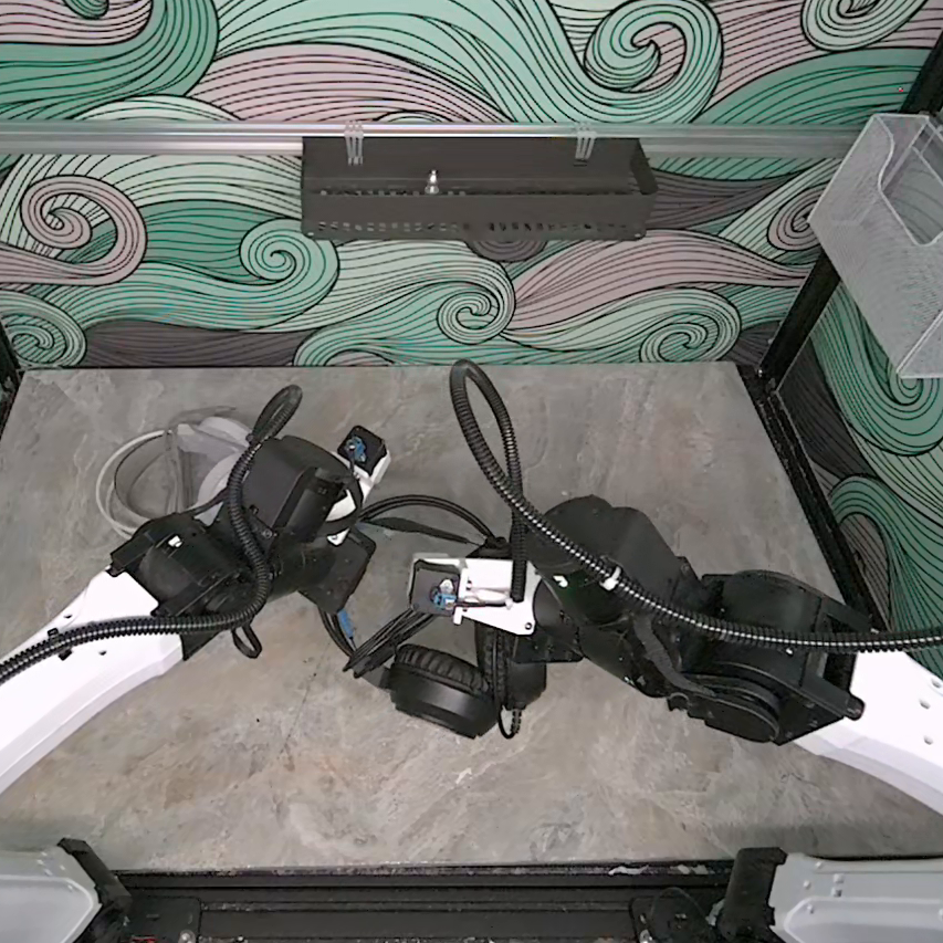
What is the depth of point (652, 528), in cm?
45.4
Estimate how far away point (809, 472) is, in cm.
119.5
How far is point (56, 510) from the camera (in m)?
1.086
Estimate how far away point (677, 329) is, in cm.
124.6
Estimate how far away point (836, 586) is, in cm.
101.1
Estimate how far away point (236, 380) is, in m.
1.241
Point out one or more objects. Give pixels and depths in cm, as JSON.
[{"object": "black base rail", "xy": [188, 929], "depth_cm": 74.8}]
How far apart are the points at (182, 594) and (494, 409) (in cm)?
25.0
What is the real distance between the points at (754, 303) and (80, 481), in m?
1.018
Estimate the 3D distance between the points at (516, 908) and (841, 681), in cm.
50.4
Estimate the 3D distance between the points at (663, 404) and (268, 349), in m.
0.612
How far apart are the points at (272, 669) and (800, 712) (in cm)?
62.4
